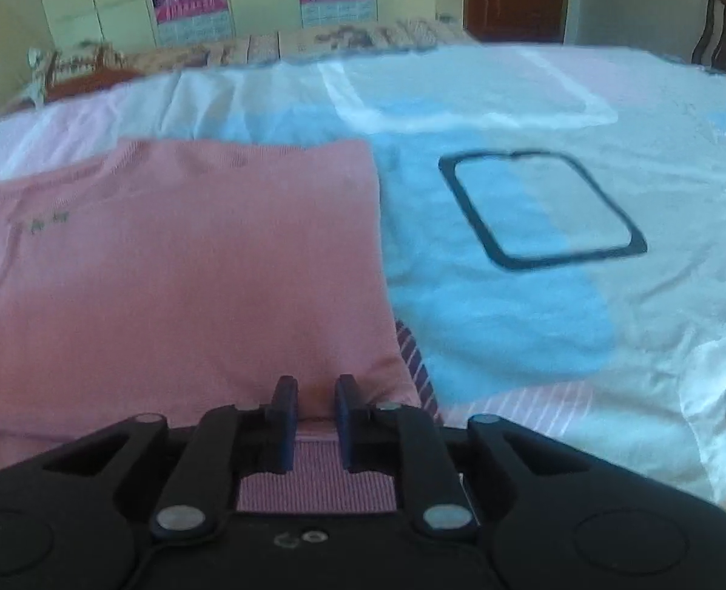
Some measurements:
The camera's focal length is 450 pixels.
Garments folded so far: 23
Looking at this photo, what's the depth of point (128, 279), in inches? 8.3 inches.
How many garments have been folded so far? 23 garments
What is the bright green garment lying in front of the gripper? The garment in front of the gripper is pink, not bright green, and it looks like a folded top.
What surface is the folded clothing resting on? It is resting on a bed covered with a light sheet that has blue and white patterns.
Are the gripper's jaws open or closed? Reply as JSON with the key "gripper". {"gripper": "open"}
